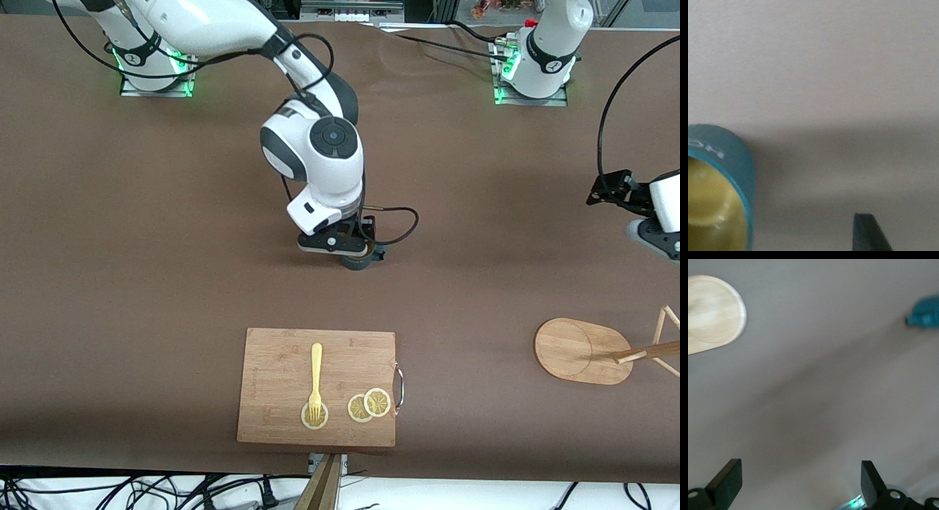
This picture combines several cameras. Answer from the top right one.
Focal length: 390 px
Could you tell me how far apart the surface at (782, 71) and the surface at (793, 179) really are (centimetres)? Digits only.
7.9
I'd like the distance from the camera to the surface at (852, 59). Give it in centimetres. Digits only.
28.0
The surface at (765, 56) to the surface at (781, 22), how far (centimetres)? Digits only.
2.7
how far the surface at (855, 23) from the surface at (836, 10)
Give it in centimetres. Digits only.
1.7
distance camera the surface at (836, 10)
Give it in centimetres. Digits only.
27.5
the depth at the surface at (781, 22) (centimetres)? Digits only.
27.2
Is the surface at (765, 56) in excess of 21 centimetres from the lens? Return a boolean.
True
